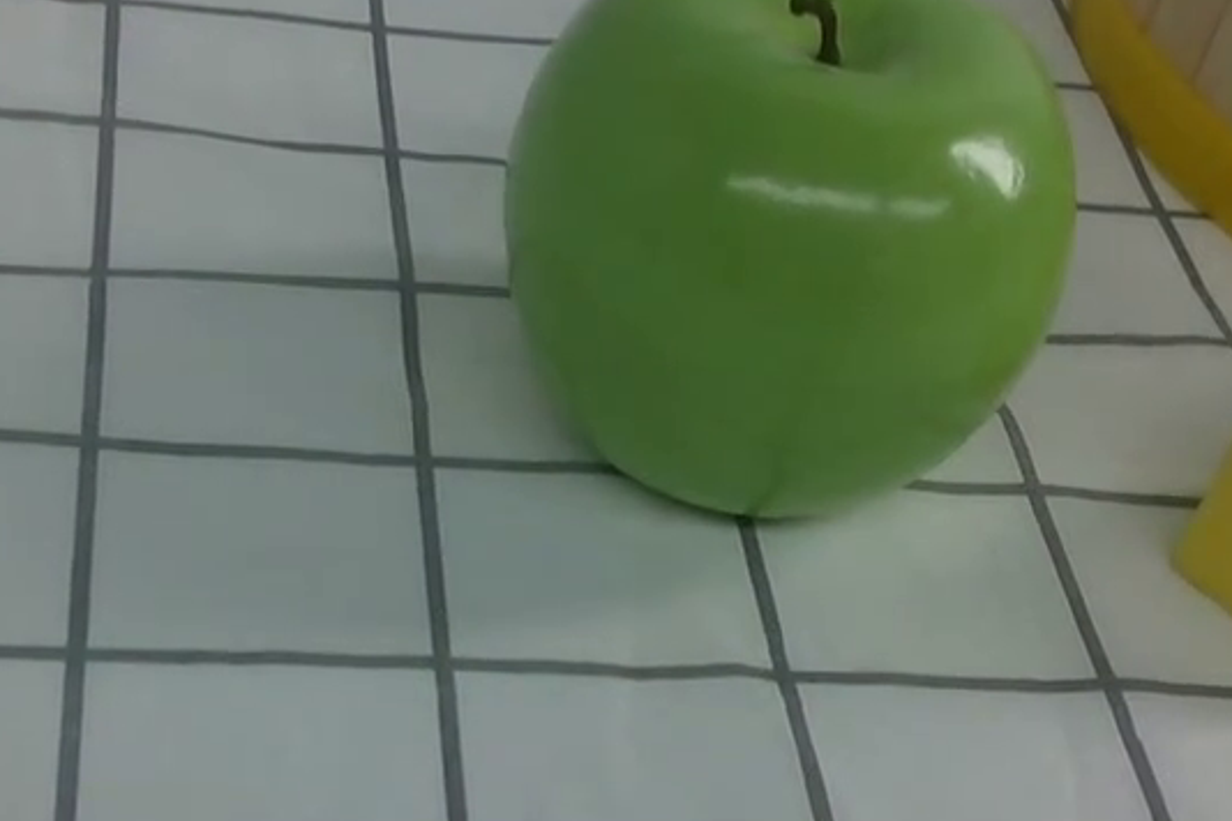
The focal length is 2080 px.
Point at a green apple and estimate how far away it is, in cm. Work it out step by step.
Location: (790, 155)
Edges: (514, 141), (1048, 319)
Size in the image = sqrt((1048 - 514)**2 + (319 - 141)**2) = 563 px
Physical size ~ 7.6 cm
Distance = focal length * physical size / size in the image = 2080 * 7.6 / 563 = 28.1 cm
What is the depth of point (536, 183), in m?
0.282
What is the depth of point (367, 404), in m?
0.308
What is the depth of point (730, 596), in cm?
29.3
